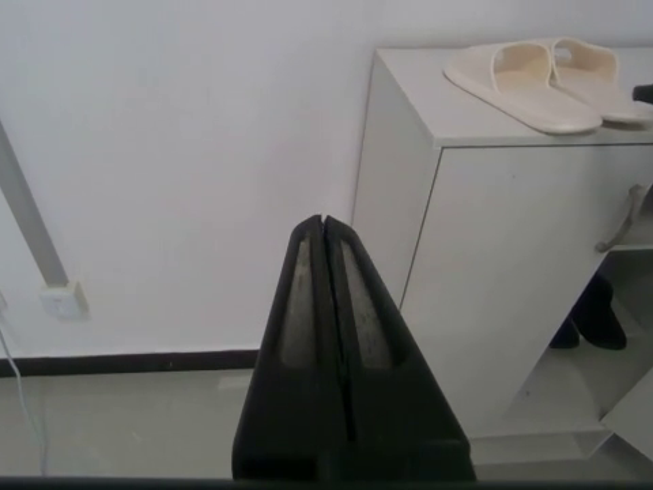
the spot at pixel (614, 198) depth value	46 centimeters
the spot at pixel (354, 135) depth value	65 centimeters
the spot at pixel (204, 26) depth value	53 centimeters
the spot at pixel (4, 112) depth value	54 centimeters
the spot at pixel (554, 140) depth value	40 centimeters
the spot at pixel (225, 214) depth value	70 centimeters
